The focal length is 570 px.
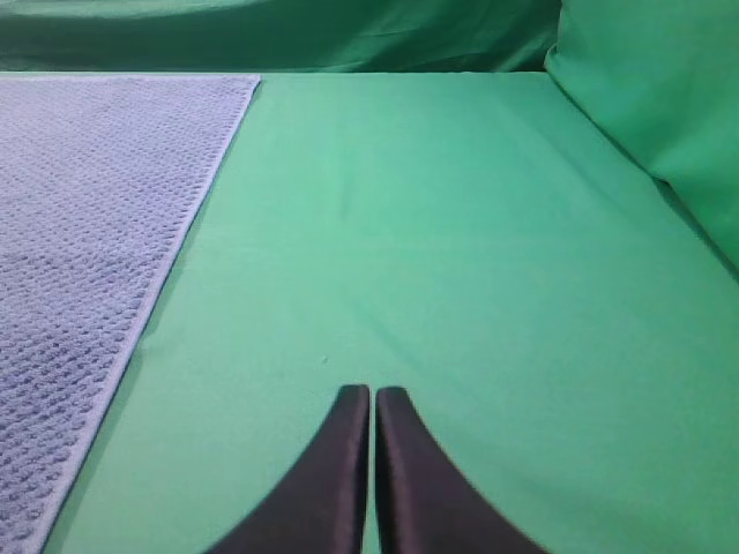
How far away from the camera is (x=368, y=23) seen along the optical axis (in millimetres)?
670

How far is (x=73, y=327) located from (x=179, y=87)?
38.4 centimetres

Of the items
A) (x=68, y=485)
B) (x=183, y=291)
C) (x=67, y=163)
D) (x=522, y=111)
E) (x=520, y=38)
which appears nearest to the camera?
(x=68, y=485)

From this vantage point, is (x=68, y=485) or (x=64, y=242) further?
(x=64, y=242)

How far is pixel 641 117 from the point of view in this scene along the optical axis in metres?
0.471

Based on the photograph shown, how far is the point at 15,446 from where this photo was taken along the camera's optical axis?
0.263 metres

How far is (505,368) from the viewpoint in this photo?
0.300 metres

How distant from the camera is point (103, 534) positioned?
230mm

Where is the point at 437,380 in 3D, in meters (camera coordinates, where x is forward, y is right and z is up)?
(0.294, 0.035, -0.061)

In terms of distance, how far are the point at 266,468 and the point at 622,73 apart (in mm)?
445

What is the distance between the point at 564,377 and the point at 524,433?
0.044 meters

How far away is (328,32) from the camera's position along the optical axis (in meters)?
0.677

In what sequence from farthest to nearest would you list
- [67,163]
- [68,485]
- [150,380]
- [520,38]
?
[520,38] > [67,163] > [150,380] > [68,485]

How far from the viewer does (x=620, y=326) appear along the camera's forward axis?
1.070ft

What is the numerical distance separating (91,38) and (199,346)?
54.8cm

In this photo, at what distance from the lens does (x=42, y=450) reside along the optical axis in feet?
0.853

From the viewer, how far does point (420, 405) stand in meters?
0.282

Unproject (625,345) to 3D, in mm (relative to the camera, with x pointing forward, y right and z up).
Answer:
(314, 140, -46)

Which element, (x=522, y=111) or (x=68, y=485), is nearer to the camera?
(x=68, y=485)

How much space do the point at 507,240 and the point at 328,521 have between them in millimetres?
341

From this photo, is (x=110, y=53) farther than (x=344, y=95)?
Yes

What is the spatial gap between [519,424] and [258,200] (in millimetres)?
259

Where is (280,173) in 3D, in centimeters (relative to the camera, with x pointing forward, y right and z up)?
(47.0, -7.4, 7.3)
